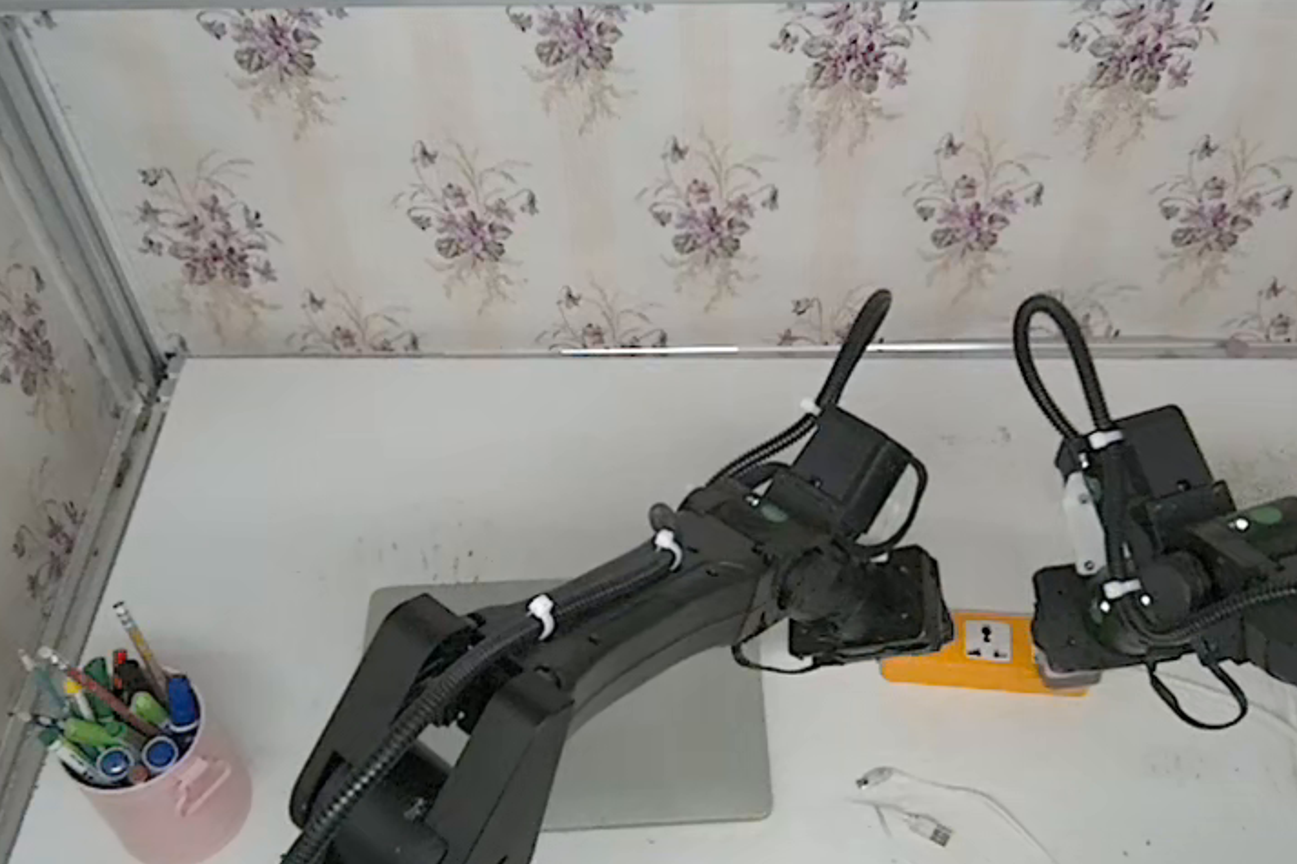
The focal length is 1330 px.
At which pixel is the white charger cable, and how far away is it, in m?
(948, 833), 0.923 m
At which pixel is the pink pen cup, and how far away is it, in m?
(131, 732), 0.838 m
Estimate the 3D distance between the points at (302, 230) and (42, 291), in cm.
21.4
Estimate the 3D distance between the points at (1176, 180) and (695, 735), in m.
0.627
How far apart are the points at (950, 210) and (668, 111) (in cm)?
26.4
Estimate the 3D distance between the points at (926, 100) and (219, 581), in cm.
68.6
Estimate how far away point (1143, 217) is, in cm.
116.7
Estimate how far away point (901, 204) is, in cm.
115.8
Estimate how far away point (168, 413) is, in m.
1.184
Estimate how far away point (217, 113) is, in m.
1.055
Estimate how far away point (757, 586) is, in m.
0.689
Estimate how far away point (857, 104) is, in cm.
108.7
